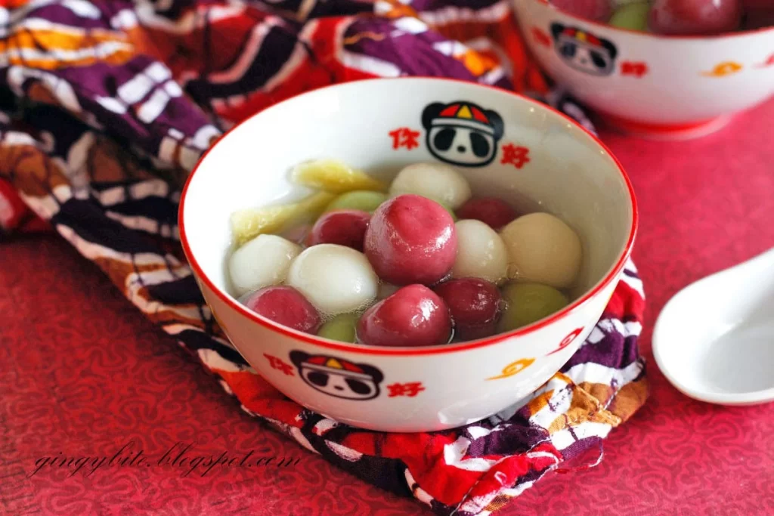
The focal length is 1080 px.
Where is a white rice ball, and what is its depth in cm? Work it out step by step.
Position in the image: (334, 279)
Edges: (290, 265), (378, 291)
Apparent size = sqrt((378 - 290)^2 + (291 - 265)^2) = 92 px
Physical size: about 2.2 cm
Depth = focal length * physical size / apparent size = 1080 * 2.2 / 92 = 25.8 cm
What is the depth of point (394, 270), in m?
0.261
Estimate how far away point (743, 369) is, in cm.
28.0
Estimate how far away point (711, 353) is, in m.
0.285
